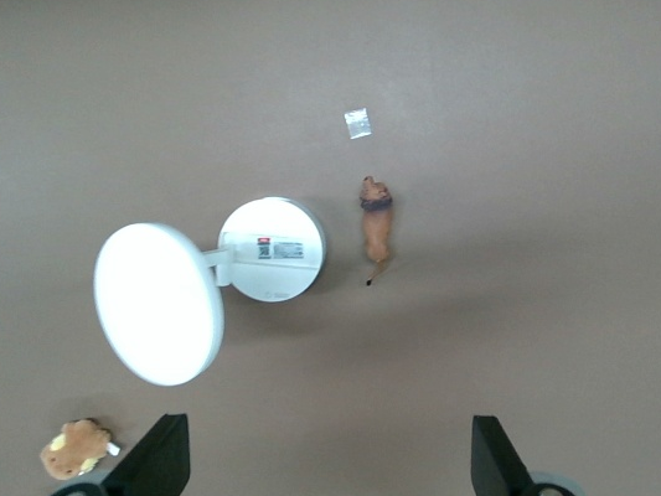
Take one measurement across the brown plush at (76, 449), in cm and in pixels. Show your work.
Real span ≈ 6.1 cm
Edges: (60, 433), (94, 467)
Span in pixels = √((94 - 60)² + (467 - 433)²) = 48 px
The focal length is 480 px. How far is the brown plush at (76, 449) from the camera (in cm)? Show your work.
Depth = focal length × real span / span in pixels = 480 × 6.1 / 48 = 61.0 cm
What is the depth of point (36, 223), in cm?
57.8
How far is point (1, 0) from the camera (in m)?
0.537
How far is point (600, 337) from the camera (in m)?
0.566
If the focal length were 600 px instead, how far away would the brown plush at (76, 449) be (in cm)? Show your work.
Depth = focal length × real span / span in pixels = 600 × 6.1 / 48 = 76.2 cm
